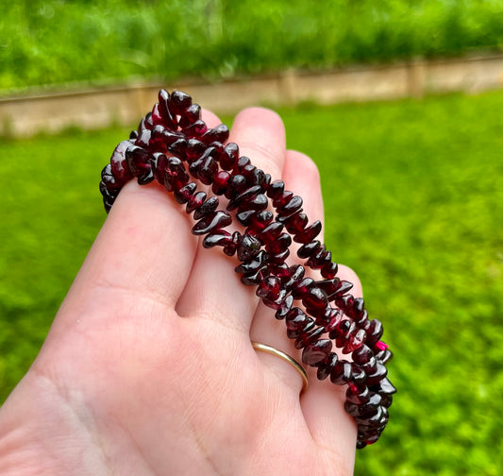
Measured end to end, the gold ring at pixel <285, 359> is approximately two centimetres.
